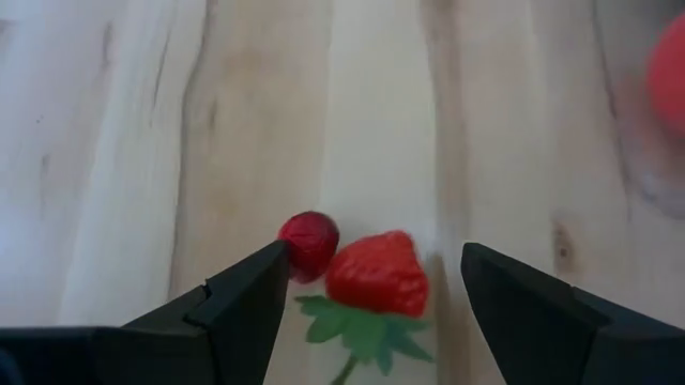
Estimate the distance between the camera and the strawberry @ (377, 273). Use m.

approx. 0.098 m

From the camera's point of view, how much farther is the point at (183, 203) than the small dark red berry @ (308, 244)? Use m.

approx. 0.021 m

Using depth, how far is the small dark red berry @ (308, 244) from the strawberry @ (377, 273)? Use m.

approx. 0.024 m

How far is the point at (485, 114) away from the point at (583, 206)? Use m.

approx. 0.052 m

The point at (246, 36) is how far from the camera? Use m.

approx. 0.146 m

At what distance from the camera does the point at (10, 166) appear? Use m.

approx. 0.130 m

